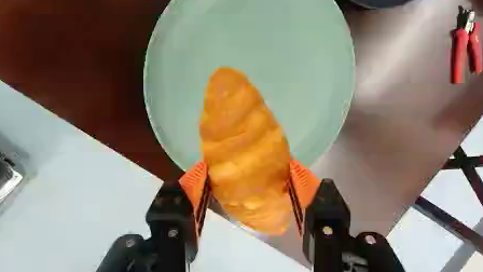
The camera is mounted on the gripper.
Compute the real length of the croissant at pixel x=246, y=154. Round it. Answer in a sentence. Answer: I make the croissant at pixel x=246, y=154 about 5 inches.
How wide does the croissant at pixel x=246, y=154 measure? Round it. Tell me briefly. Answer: 2 inches
